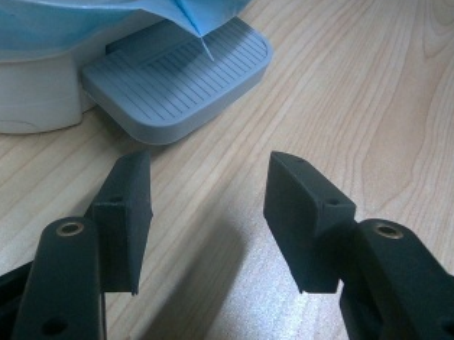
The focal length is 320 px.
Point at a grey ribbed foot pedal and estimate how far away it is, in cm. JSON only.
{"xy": [156, 83], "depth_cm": 10.4}
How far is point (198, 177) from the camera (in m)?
0.124
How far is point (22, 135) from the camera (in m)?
0.120
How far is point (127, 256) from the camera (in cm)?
7.1
